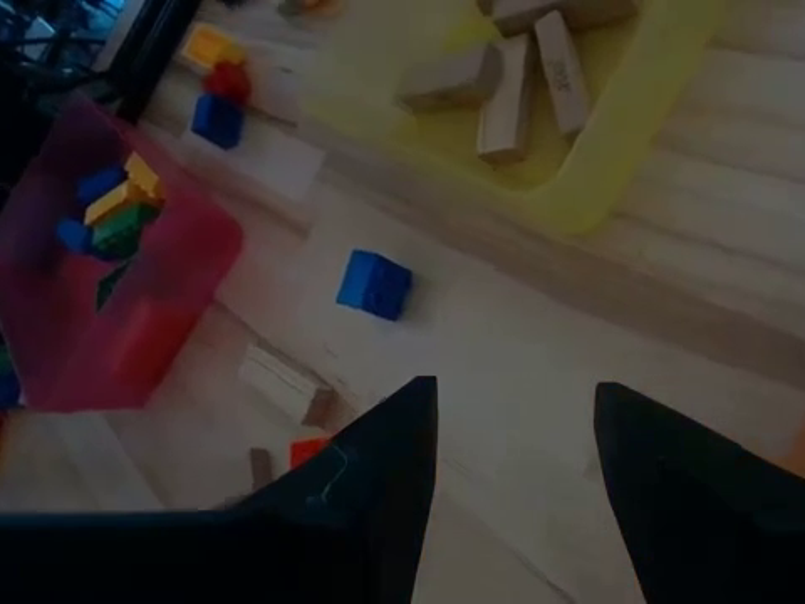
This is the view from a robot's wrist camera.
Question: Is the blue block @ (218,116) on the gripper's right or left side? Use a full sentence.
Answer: Horizontally, the blue block @ (218,116) is offset from the gripper to the left.

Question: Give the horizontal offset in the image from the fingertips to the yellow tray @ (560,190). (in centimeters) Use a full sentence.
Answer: Relative to the jaws, the side-to-side position of the yellow tray @ (560,190) is 2.6 centimeters right.

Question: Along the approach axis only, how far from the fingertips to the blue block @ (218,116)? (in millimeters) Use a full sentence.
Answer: Measured along the approach axis, the fingertips are short of the blue block @ (218,116) by 368 millimeters.

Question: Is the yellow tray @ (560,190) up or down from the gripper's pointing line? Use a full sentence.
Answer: To aim directly at the yellow tray @ (560,190), the end effector must shift, in its own frame, up.

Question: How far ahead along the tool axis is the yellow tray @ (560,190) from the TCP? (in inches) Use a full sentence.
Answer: The gripper's remaining advance to be level with the yellow tray @ (560,190) is 5.0 inches.

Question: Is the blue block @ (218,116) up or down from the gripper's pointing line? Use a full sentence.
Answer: In gripper coordinates, the vertical direction toward the blue block @ (218,116) is up.

